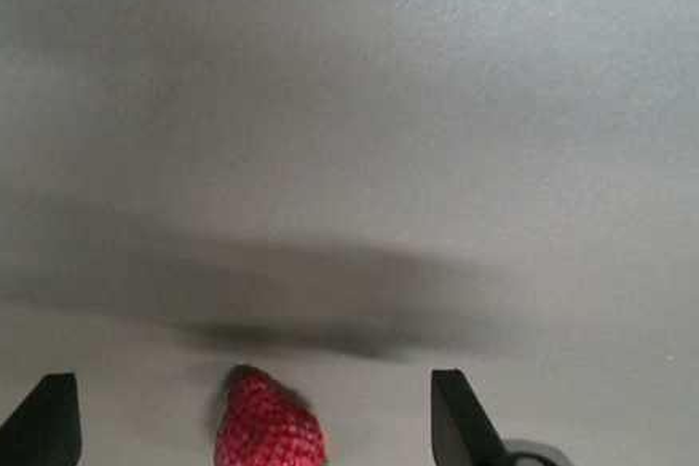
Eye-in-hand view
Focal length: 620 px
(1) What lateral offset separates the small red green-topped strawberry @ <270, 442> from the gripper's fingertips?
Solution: 0.3 cm right
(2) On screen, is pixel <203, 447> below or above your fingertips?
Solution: below
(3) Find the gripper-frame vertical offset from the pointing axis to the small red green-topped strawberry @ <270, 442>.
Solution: 1.7 cm down
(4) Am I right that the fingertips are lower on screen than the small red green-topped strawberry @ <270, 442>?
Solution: no
